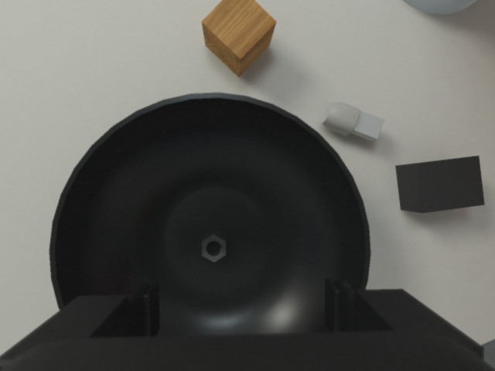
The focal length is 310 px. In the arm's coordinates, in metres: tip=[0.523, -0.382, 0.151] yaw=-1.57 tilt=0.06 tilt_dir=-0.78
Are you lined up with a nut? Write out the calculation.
Nut: at (211, 255)
Going straight down, the gripper lands at: (237, 263)
Offset right in the image ~ -0.018 m
Offset up in the image ~ 0.008 m
Image right, in the arm's axes = (cos(yaw), sin(yaw)) = (cos(-1.57), sin(-1.57)) = (0.001, -1.000)
Image up, in the arm's axes = (-sin(yaw), cos(yaw)) = (1.000, 0.001)
Move = offset right * image right + offset up * image up = -0.018 * (0.001, -1.000) + 0.008 * (1.000, 0.001) = (0.008, 0.018) m
Target = tip + move = (0.523, -0.382) + (0.008, 0.018) = (0.531, -0.364) m
Length of the move = sqrt(0.008**2 + 0.018**2) = 0.01970 m
Lined up (within 0.02 m)? 0.01970 < 0.02, so yes
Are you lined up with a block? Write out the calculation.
Block: at (440, 185)
Going straight down, the gripper lands at: (237, 263)
Offset right in the image ~ 0.133 m
Offset up in the image ~ 0.053 m
Image right, in the arm's axes = (cos(yaw), sin(yaw)) = (cos(-1.57), sin(-1.57)) = (0.001, -1.000)
Image up, in the arm's axes = (-sin(yaw), cos(yaw)) = (1.000, 0.001)
Move = offset right * image right + offset up * image up = 0.133 * (0.001, -1.000) + 0.053 * (1.000, 0.001) = (0.053, -0.133) m
Target = tip + move = (0.523, -0.382) + (0.053, -0.133) = (0.576, -0.515) m
Length of the move = sqrt(0.053**2 + (-0.133)**2) = 0.143 m
Lined up (within 0.02 m)? 0.143 >= 0.02, so no
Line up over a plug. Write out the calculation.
Plug: at (351, 120)
Going straight down, the gripper lands at: (237, 263)
Offset right in the image ~ 0.077 m
Offset up in the image ~ 0.097 m
Image right, in the arm's axes = (cos(yaw), sin(yaw)) = (cos(-1.57), sin(-1.57)) = (0.001, -1.000)
Image up, in the arm's axes = (-sin(yaw), cos(yaw)) = (1.000, 0.001)
Move = offset right * image right + offset up * image up = 0.077 * (0.001, -1.000) + 0.097 * (1.000, 0.001) = (0.097, -0.077) m
Target = tip + move = (0.523, -0.382) + (0.097, -0.077) = (0.620, -0.459) m
Length of the move = sqrt(0.097**2 + (-0.077)**2) = 0.124 m
Lined up before the move (within 0.02 m)? 0.124 >= 0.02, so no
